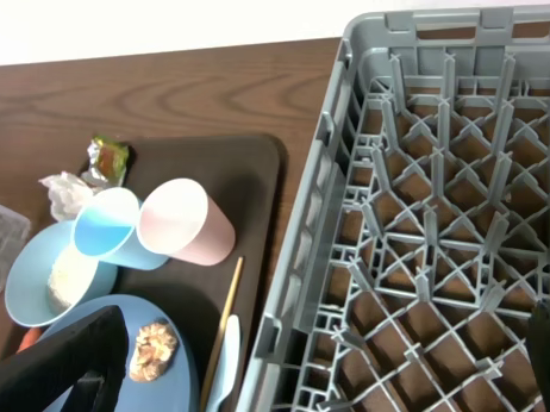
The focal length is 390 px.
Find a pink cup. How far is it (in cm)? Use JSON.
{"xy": [185, 210], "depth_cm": 40.9}
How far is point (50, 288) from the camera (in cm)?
46.2
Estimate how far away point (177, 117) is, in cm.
55.5
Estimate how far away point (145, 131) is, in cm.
55.9
